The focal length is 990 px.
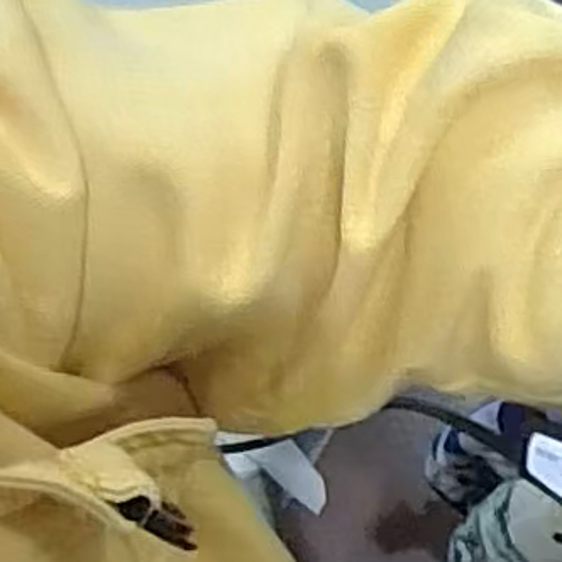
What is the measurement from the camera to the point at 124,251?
10.09 inches

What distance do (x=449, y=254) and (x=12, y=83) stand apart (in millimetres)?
120

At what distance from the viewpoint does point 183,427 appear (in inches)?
11.03

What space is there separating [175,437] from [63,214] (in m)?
0.073

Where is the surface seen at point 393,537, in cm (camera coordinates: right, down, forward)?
(17.5, 39.4, 153.6)

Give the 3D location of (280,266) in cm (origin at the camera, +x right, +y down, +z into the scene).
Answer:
(0.0, -0.4, 26.0)

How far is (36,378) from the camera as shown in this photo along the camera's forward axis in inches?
9.86

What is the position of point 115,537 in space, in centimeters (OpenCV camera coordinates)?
(-4.3, 6.7, 26.8)

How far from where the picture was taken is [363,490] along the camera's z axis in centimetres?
155.0

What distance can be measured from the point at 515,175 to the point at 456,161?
17 millimetres

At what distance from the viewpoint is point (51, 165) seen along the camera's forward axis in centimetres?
24.8

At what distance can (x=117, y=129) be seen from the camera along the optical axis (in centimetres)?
25.7

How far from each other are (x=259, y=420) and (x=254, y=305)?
0.066 metres

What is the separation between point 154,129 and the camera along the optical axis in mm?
259

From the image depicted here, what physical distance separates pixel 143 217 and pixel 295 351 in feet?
0.210

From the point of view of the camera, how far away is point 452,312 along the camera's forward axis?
261mm

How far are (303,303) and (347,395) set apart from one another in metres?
0.047

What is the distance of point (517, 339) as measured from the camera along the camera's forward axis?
0.252m
